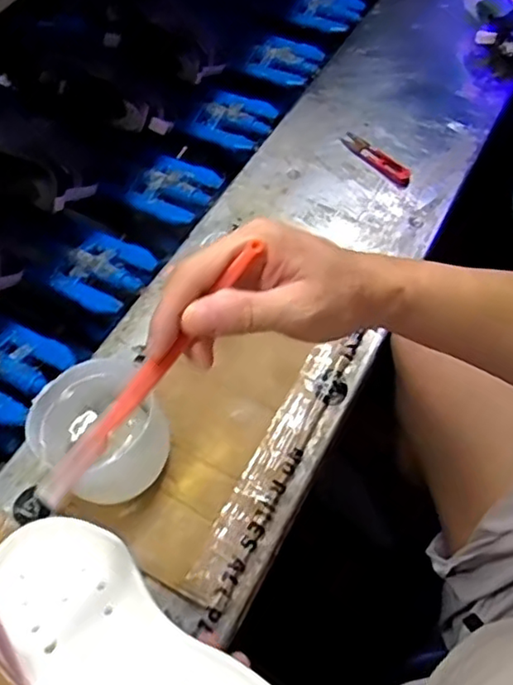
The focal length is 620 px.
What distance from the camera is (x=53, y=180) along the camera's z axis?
0.68 metres

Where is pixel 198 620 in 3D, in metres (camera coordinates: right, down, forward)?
(-0.042, 0.204, 0.488)

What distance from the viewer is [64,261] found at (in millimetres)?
708

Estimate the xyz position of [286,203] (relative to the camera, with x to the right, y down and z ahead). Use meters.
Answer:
(0.033, -0.154, 0.678)

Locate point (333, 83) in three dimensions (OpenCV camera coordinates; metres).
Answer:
(0.099, -0.332, 0.768)

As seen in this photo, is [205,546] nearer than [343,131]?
Yes

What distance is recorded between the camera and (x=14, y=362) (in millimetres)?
635

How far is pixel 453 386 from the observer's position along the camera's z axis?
55.7 centimetres

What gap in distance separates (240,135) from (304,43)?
0.21 meters

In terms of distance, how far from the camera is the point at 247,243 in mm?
321

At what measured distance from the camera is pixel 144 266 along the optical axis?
0.70 meters

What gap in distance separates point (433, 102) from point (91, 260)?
0.46m

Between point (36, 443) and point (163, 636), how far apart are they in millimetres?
198

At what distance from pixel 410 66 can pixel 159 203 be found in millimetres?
378

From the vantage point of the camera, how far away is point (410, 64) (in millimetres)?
783

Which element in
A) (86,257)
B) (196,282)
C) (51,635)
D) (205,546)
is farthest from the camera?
(86,257)

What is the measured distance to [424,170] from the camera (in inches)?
27.16

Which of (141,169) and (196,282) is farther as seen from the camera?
(141,169)

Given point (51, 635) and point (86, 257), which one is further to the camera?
point (86, 257)

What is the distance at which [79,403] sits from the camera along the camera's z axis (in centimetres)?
50.0

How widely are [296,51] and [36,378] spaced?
0.58 metres

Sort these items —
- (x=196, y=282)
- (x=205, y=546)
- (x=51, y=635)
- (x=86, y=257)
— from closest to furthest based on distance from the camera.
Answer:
(x=196, y=282) < (x=51, y=635) < (x=205, y=546) < (x=86, y=257)

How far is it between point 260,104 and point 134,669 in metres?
0.67
